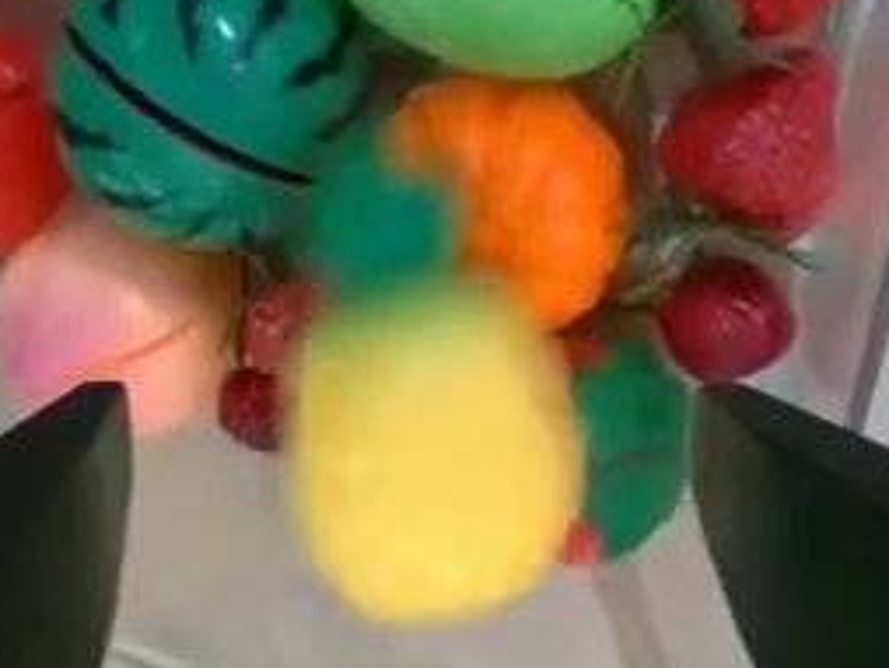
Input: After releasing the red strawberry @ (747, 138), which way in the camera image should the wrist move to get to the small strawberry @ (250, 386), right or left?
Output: Left.
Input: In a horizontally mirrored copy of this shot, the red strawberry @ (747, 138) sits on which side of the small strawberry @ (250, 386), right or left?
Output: Left.
